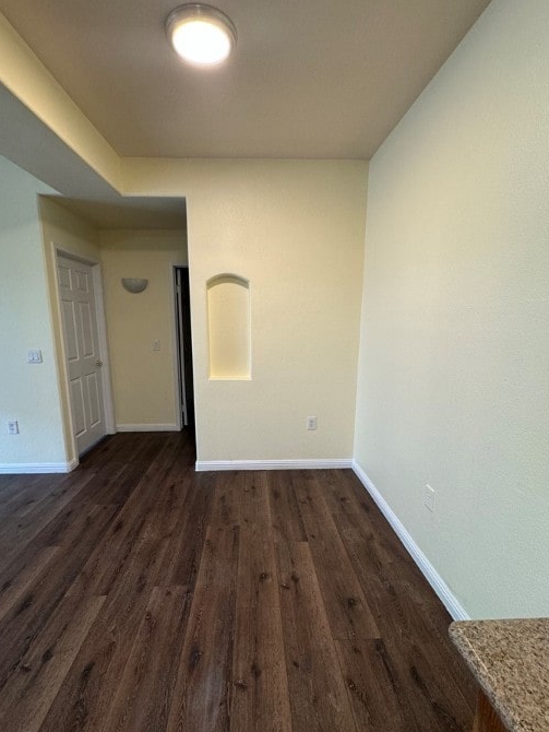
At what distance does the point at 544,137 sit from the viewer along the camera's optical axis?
3.83ft

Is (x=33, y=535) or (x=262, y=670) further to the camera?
(x=33, y=535)

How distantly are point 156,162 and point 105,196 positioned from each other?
0.51 m

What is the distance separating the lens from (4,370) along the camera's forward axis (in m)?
2.81

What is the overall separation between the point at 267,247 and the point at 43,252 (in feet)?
6.25

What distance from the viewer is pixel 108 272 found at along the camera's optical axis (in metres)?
3.79

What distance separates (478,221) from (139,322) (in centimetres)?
352

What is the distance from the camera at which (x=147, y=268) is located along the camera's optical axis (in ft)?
12.6

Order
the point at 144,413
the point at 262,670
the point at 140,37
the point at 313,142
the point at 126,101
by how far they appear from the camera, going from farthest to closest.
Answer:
1. the point at 144,413
2. the point at 313,142
3. the point at 126,101
4. the point at 140,37
5. the point at 262,670

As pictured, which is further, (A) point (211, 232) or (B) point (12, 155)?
(A) point (211, 232)

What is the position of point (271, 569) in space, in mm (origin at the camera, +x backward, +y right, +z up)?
(-1815, -22, -1181)

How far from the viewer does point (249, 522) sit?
2242 mm

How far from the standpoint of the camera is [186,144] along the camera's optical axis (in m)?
2.46

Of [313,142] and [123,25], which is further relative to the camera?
[313,142]

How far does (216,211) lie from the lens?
272cm

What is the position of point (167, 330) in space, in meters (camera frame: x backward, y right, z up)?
(-3.97, -1.32, 0.42)

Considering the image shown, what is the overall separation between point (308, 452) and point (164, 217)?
2720 mm

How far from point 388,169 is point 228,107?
3.79ft

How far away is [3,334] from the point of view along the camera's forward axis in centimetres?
277

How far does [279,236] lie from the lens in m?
2.78

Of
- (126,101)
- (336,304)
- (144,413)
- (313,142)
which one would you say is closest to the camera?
(126,101)

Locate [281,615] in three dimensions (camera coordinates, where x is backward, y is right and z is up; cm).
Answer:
(-152, 3, -122)

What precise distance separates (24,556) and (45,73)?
8.81 ft
